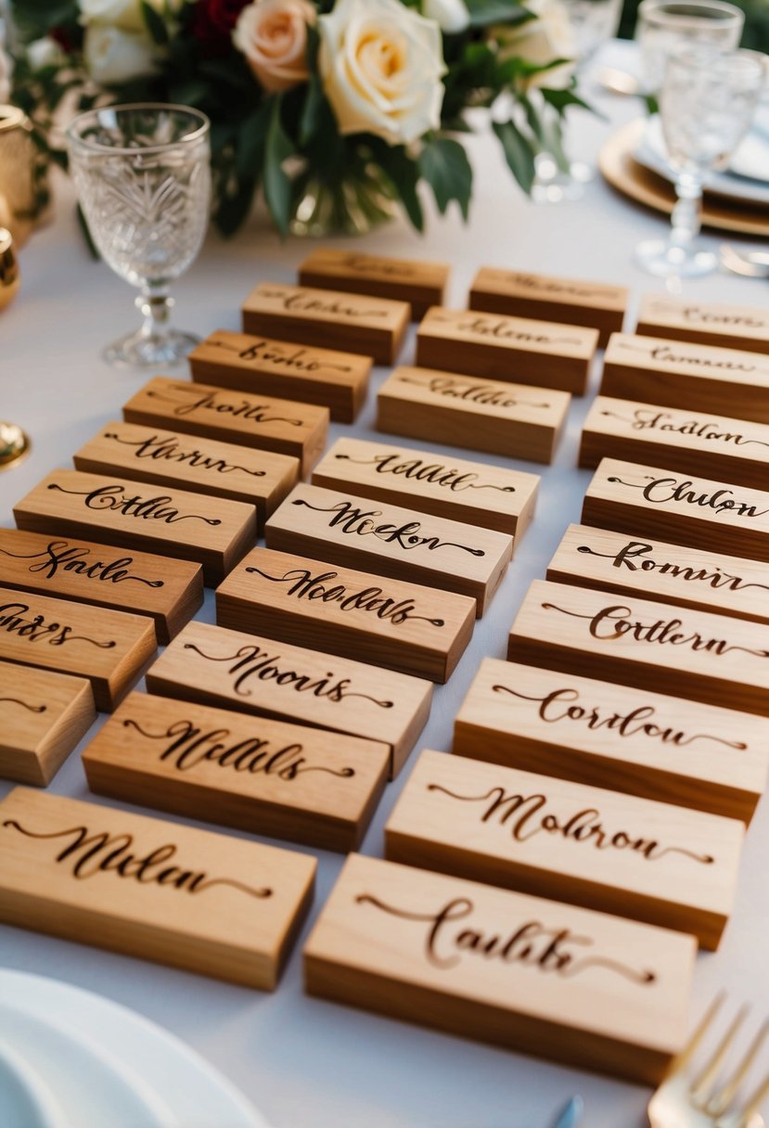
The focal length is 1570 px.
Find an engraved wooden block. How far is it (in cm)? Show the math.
Position in the image: (503, 969)
Edge pixels: (317, 922), (685, 1013)
Apparent span = sqrt((685 - 317)^2 + (1013 - 922)^2) = 379 px
Real span ≈ 9.0 cm
Depth = focal length * real span / apparent span = 1570 * 9.0 / 379 = 37.3 cm
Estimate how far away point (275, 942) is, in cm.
37.8
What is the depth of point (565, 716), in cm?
43.3
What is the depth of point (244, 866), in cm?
39.5
